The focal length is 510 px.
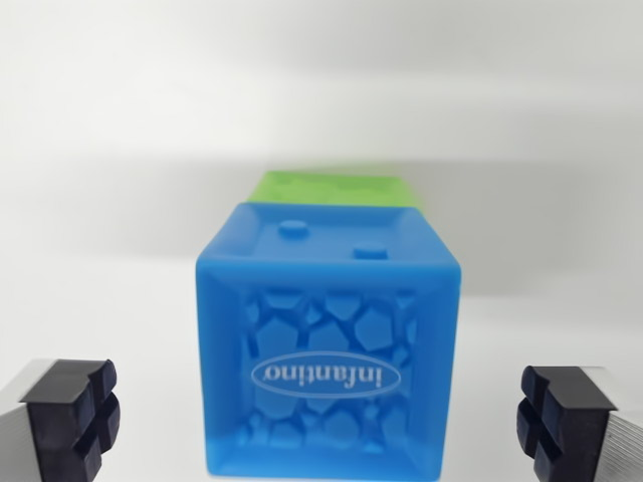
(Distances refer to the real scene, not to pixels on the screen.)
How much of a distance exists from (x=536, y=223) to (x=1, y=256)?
219 millimetres

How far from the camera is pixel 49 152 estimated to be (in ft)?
0.655

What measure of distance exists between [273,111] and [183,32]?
4.2cm

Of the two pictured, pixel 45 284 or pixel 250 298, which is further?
pixel 45 284

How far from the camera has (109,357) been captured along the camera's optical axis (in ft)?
0.750

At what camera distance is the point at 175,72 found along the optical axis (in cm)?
19.1

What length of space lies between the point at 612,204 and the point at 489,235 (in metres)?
0.048

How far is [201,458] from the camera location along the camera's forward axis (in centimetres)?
24.0

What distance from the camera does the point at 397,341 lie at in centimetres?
10.8

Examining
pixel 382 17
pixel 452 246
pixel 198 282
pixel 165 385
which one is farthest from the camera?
pixel 165 385

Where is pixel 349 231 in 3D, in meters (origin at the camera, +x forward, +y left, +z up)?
(0.132, -0.005, 0.003)

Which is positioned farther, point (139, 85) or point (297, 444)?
point (139, 85)

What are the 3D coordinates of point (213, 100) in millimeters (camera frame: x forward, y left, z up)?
(193, 44, 54)

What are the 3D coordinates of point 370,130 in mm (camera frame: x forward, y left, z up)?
(195, -16, 43)

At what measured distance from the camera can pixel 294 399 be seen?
112 mm

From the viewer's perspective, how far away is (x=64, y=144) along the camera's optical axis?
0.199 meters

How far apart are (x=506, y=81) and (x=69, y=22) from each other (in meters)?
0.161

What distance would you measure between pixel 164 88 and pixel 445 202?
117mm

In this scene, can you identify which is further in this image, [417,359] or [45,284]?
[45,284]

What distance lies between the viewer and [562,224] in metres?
0.204

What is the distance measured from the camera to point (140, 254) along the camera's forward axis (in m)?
0.211

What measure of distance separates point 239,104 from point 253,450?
127mm

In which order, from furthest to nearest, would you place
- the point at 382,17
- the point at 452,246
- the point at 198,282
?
the point at 452,246 → the point at 382,17 → the point at 198,282
